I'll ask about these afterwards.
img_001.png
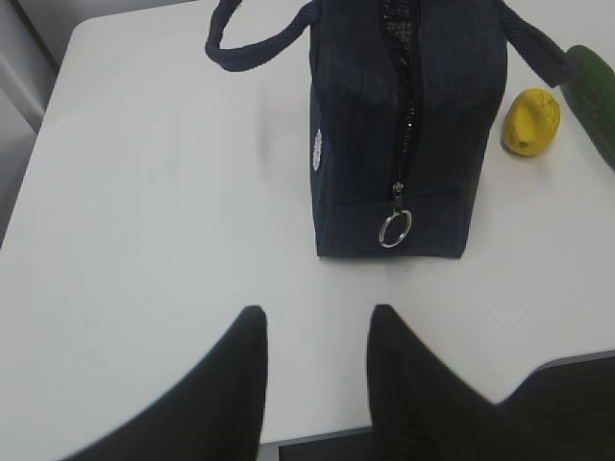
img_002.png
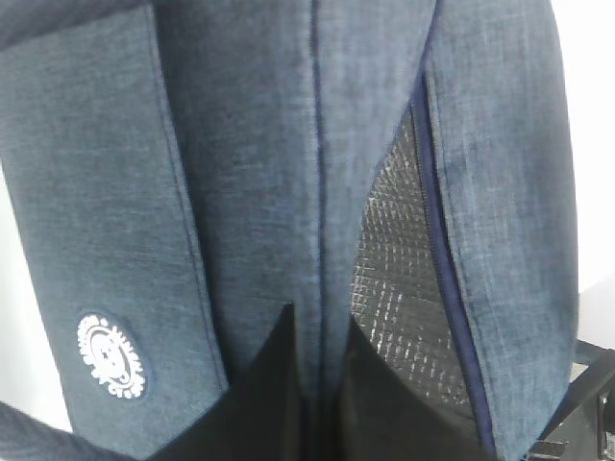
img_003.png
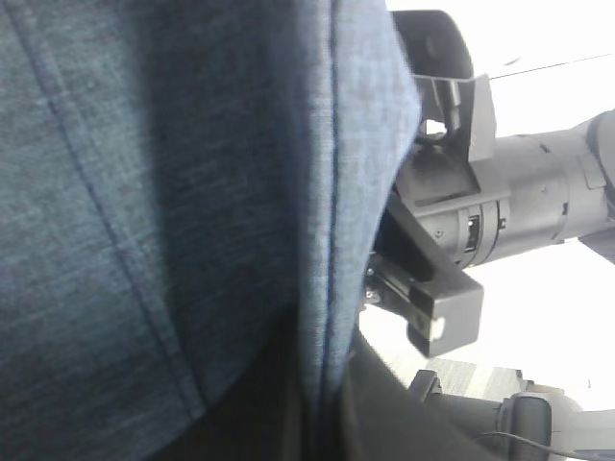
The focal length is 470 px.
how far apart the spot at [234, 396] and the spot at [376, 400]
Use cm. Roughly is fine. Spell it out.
Two centimetres.

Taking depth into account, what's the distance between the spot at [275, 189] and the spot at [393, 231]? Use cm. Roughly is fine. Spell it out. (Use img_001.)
Fifteen centimetres.

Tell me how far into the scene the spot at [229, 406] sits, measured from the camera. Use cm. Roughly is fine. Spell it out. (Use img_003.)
Seven centimetres.

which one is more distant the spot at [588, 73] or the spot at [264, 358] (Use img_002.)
The spot at [588, 73].

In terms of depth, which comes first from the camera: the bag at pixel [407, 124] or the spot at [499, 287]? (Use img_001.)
The bag at pixel [407, 124].

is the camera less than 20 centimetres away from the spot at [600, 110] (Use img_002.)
No.

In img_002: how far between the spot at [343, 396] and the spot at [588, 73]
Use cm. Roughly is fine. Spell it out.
Fifty-five centimetres.

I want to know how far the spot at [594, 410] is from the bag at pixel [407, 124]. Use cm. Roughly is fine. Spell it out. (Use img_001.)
Twenty-three centimetres.

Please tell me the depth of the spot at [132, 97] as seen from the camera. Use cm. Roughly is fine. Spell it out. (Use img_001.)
Fifty-seven centimetres.

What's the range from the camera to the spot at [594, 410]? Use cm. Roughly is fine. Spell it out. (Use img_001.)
Thirty-two centimetres.

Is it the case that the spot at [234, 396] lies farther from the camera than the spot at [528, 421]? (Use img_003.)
No.

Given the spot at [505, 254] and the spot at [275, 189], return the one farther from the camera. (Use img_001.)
The spot at [275, 189].

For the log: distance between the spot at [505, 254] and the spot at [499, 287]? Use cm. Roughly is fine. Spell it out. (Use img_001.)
Three centimetres.

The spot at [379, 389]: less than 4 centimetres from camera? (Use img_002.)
No.

